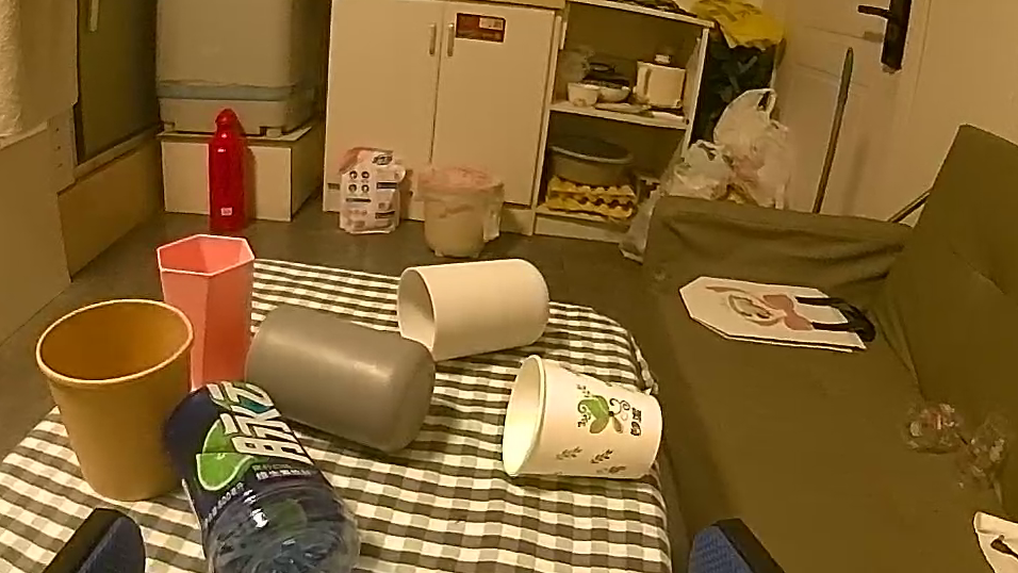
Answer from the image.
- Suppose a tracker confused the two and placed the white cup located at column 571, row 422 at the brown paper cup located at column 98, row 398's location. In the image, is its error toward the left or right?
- left
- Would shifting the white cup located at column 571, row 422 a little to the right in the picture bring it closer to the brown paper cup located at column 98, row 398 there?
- no
